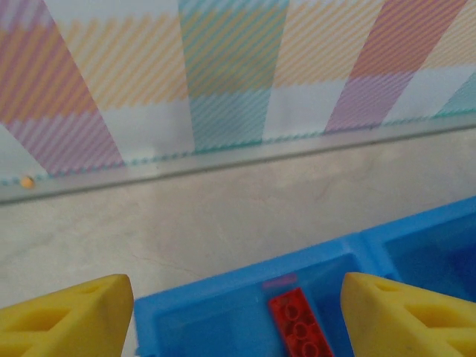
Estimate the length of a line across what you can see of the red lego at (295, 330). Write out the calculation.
Actual size ≈ 3.2 cm
Edges: (283, 336), (316, 321)
Size in the image = √((316 - 283)² + (336 - 321)²) = 36 px
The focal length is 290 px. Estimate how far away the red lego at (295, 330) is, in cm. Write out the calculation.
Distance = focal length × actual size / size in the image = 290 × 3.2 / 36 = 25.8 cm
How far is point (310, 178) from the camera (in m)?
0.34
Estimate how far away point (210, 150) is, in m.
0.37
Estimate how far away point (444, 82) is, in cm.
36.1
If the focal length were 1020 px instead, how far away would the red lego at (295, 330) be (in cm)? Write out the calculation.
Distance = focal length × actual size / size in the image = 1020 × 3.2 / 36 = 90.7 cm
